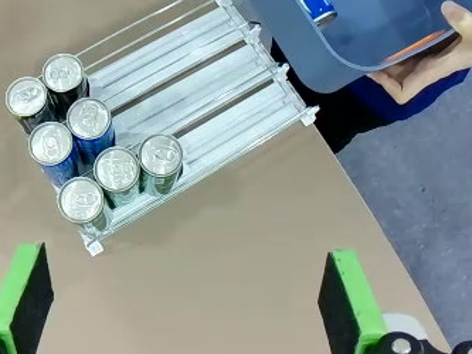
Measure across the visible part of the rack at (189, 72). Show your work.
Real span ≈ 26.1 cm
Edge pixels: (113, 34), (202, 179)
Span in the image = √((202 - 113)² + (179 - 34)²) = 170 px
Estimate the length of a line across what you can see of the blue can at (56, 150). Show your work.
Real span ≈ 4.7 cm
Edge pixels: (38, 163), (72, 140)
Span in the image = √((72 - 38)² + (163 - 140)²) = 41 px
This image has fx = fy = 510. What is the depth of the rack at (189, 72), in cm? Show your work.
Depth = focal length × real span / span in the image = 510 × 26.1 / 170 = 78.3 cm
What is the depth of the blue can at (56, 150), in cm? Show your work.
Depth = focal length × real span / span in the image = 510 × 4.7 / 41 = 58.5 cm
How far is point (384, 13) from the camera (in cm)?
52.0
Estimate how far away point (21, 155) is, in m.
0.710
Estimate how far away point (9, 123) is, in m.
0.724
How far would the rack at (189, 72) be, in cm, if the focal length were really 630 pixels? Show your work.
Depth = focal length × real span / span in the image = 630 × 26.1 / 170 = 96.7 cm
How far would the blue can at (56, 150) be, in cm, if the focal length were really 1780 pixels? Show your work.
Depth = focal length × real span / span in the image = 1780 × 4.7 / 41 = 204.0 cm
